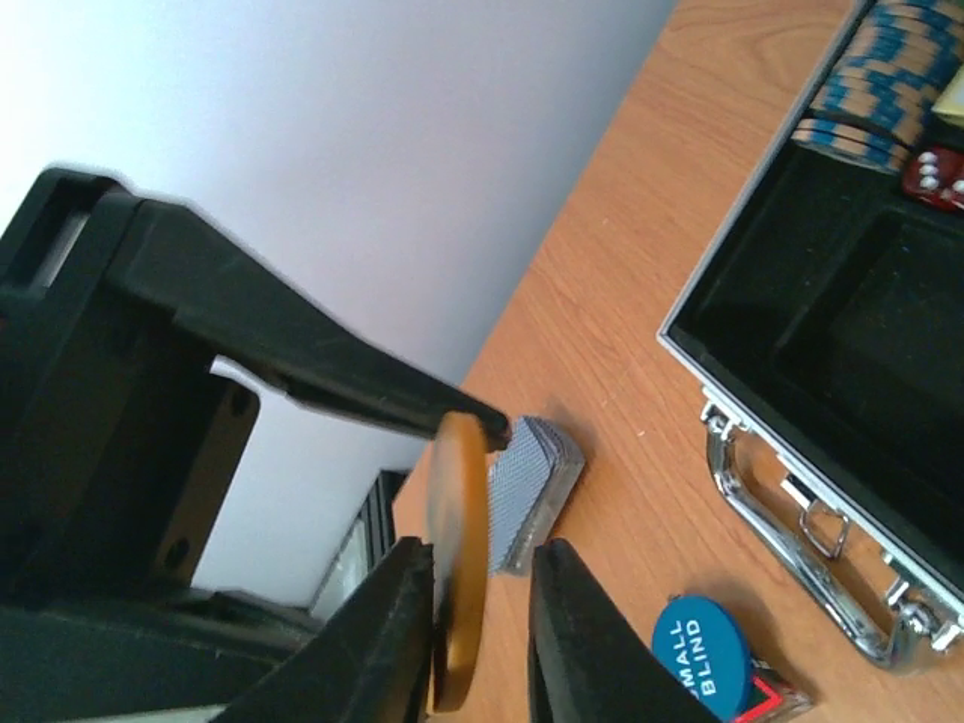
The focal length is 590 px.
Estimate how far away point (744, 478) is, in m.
0.253
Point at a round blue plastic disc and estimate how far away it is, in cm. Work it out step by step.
Position in the image: (701, 646)
Edges: (665, 609), (749, 693)
Apparent span = √((749 − 665)² + (693 − 609)²) = 119 px
Physical span ≈ 4.5 cm
Depth = focal length × physical span ÷ apparent span = 590 × 4.5 ÷ 119 = 22.3 cm
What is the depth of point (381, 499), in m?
0.661
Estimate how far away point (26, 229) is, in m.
0.112
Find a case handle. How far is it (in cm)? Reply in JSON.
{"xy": [895, 654], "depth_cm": 17.3}
